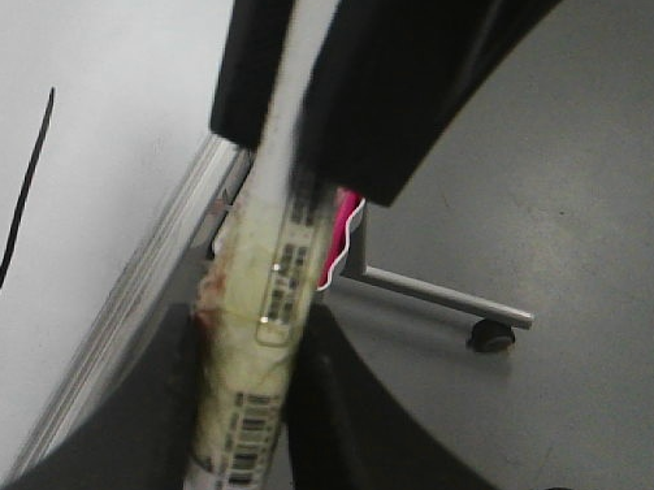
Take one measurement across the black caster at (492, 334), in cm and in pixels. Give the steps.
True size: about 5.6 cm
Edges: (487, 353), (497, 321)
Size in pixels = sqrt((497 - 487)^2 + (353 - 321)^2) = 34 px
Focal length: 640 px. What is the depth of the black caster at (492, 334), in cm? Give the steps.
Distance = focal length * true size / size in pixels = 640 * 5.6 / 34 = 105.4 cm
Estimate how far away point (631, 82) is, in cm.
135.4
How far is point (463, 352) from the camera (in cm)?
105.7
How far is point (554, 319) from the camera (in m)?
1.08
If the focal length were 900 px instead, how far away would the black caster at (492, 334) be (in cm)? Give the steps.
Distance = focal length * true size / size in pixels = 900 * 5.6 / 34 = 148.2 cm
